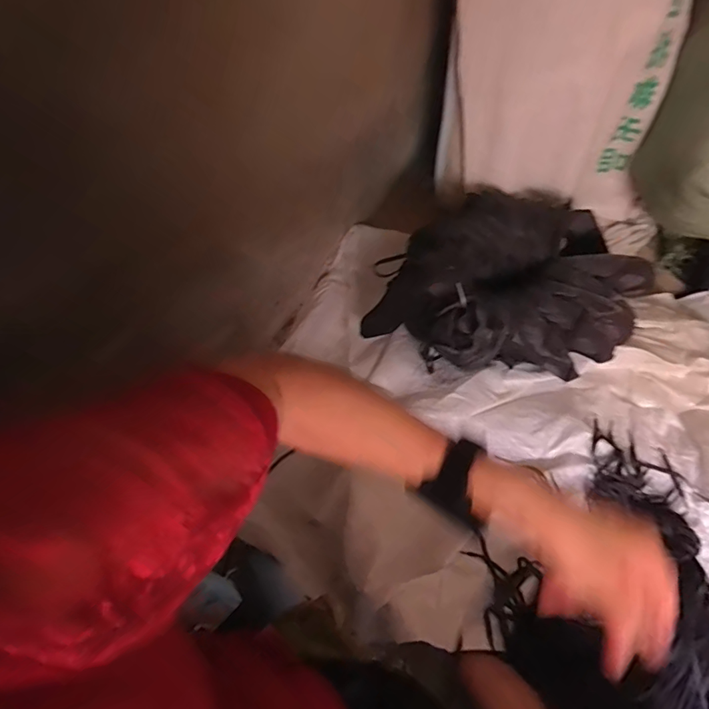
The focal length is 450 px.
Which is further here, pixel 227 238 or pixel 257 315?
pixel 257 315

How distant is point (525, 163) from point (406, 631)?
0.959 meters

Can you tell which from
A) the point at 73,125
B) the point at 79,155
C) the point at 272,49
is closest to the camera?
the point at 73,125

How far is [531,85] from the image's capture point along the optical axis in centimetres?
86.5

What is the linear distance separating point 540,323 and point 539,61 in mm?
487

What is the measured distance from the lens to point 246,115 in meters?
0.469

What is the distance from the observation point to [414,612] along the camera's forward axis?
65.1cm

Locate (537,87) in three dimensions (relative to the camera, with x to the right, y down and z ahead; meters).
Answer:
(0.356, -0.518, 0.869)

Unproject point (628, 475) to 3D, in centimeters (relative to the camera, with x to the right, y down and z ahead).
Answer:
(52.4, 23.2, 85.7)

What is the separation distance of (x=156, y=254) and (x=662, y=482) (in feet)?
3.191

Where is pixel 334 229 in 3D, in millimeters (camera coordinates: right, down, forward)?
(-46, -280, 1008)

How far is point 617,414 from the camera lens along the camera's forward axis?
97.0 centimetres

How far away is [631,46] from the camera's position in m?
0.804

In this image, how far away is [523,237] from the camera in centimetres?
98.4

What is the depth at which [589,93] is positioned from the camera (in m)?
0.868

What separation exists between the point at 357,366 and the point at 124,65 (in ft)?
2.491

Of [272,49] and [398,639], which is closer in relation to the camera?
[272,49]

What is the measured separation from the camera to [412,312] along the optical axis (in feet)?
2.981

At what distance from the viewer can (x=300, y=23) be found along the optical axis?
20.17 inches

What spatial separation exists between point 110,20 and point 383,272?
67.8cm

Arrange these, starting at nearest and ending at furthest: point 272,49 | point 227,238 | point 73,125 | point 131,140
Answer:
point 73,125 < point 131,140 < point 272,49 < point 227,238

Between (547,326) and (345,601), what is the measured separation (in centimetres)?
63.5

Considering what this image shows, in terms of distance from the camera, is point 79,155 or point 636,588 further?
point 636,588
